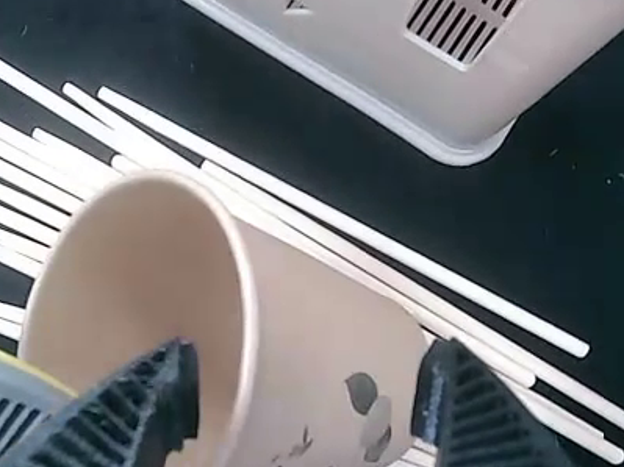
### I want to know how far the spot at pixel (543, 200) is from the camera. I need it in mm. Answer in JSON.
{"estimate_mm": 264}

### How far is the spot at pixel (246, 47) from me, looking through this camera, in mm? Answer in JSON.
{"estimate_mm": 262}

### How distant is the spot at pixel (543, 200) from the spot at pixel (246, 47), in mm? Answer in JSON.
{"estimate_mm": 120}

### between the spot at pixel (161, 430) and the spot at pixel (2, 69) which is further from camera
Answer in JSON.
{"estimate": "spot at pixel (2, 69)"}

